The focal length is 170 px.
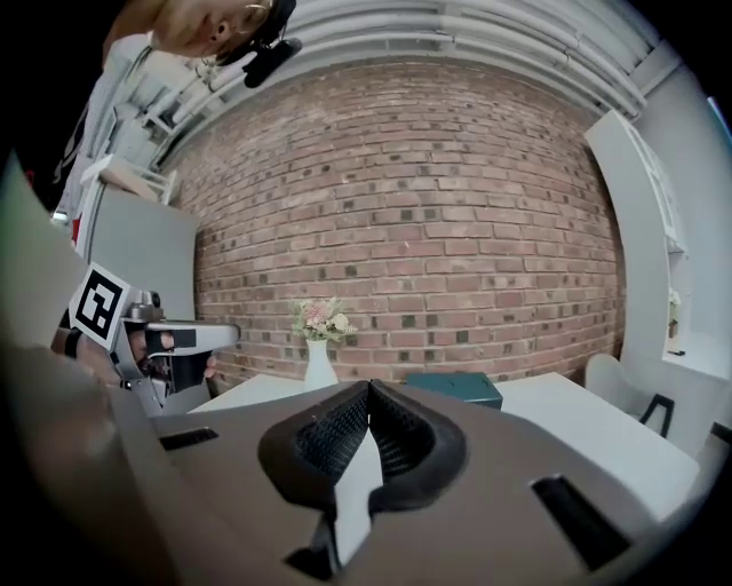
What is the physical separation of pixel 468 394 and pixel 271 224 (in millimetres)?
914

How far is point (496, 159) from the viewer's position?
503 mm

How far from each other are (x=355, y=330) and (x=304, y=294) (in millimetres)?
232

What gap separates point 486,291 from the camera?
20.86 inches

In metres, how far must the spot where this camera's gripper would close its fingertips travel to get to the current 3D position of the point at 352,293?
0.500

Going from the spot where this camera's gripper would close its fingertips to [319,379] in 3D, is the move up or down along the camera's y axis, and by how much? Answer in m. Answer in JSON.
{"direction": "down", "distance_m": 0.197}

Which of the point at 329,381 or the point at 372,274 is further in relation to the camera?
the point at 372,274

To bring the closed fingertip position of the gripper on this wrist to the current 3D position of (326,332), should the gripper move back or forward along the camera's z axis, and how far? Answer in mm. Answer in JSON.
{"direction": "forward", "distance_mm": 353}

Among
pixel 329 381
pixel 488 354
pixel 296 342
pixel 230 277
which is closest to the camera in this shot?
pixel 329 381

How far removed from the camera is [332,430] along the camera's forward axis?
2.65 inches

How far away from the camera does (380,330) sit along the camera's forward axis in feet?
1.930

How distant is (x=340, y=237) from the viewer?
60.3cm

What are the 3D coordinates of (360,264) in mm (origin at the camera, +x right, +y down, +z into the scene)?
(-21, -107, 594)

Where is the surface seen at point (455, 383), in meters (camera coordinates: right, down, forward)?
(0.256, 0.254, 0.436)

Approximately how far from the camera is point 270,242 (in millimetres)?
652

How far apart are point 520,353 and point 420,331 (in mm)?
415

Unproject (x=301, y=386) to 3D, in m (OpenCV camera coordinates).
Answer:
(-0.253, 0.349, 0.600)

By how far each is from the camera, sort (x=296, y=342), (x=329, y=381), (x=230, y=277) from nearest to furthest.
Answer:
(x=329, y=381)
(x=296, y=342)
(x=230, y=277)

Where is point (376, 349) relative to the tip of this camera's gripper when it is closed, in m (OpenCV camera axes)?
(0.042, 0.136, 0.485)

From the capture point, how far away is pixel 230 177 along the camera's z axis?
2.287 feet

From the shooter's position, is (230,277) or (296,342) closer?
(296,342)

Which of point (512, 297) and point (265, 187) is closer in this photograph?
point (512, 297)

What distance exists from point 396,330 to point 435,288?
19.2cm

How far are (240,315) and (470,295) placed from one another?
3.118 ft

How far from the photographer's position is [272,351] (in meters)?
0.665

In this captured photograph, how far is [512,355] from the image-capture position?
513 mm

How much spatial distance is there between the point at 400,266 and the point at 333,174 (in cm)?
46.1
